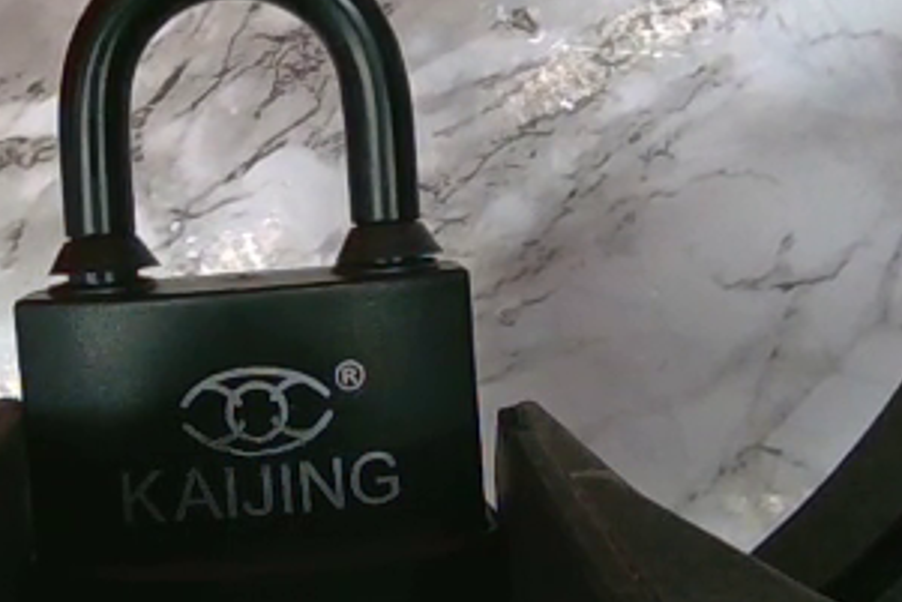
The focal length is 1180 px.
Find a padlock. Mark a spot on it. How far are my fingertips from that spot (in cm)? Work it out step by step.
Where the fingertips would meet: at (272, 432), depth ~ 14.9 cm
Padlock: at (265, 522), depth ~ 13.0 cm
Ahead = object depth - fingertip depth = 13.0 - 14.9 = -1.9 cm
Right of the fingertips ~ 0.0 cm
Down from the fingertips ~ 0.8 cm
Total distance = sqrt(ahead**2 + right**2 + down**2) = sqrt((-1.9)**2 + 0.0**2 + 0.8**2) = 2.1 cm
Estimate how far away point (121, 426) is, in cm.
13.0
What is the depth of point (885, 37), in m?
0.270
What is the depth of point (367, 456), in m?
0.131
